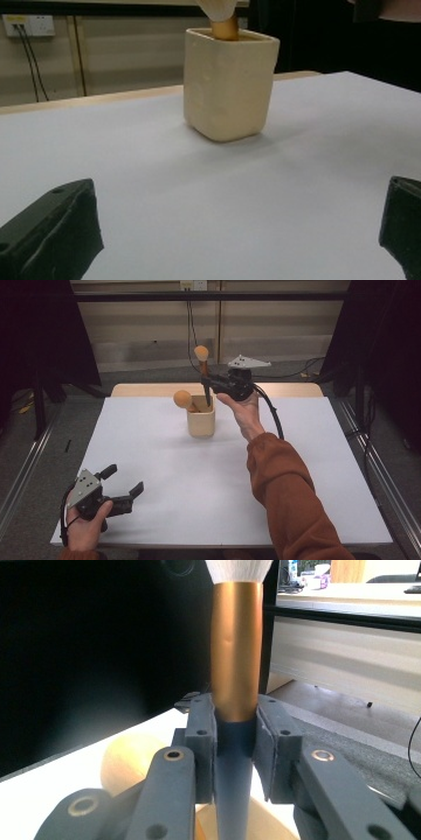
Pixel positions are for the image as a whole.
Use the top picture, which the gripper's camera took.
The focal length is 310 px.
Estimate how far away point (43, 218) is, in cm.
6.9
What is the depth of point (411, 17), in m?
0.291
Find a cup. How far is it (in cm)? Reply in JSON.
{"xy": [229, 85], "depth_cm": 30.9}
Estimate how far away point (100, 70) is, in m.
1.456
